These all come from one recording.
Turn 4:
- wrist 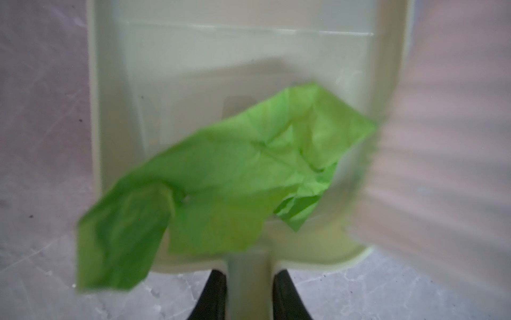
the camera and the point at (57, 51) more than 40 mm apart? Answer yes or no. Yes.
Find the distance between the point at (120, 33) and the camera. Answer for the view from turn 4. Roughly 79 mm from the viewpoint.
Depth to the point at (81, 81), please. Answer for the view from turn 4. I'd say 88 mm.
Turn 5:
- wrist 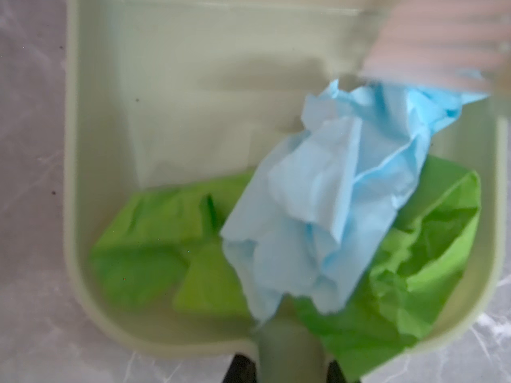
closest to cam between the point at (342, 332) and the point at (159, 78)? The point at (342, 332) is closer to the camera.
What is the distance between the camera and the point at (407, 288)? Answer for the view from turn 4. It's about 128 mm away.
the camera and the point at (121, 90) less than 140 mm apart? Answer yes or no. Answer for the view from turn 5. Yes.
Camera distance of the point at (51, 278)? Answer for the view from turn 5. 118 mm.
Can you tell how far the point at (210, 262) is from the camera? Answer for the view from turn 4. Around 73 mm.
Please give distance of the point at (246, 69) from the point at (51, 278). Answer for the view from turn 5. About 106 mm, straight-line.
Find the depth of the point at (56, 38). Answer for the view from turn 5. About 101 mm.
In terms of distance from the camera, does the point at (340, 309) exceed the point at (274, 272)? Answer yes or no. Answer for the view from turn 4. Yes.
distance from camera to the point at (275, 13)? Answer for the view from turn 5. 88 mm from the camera.
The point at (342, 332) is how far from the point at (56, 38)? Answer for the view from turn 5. That's roughly 126 mm.
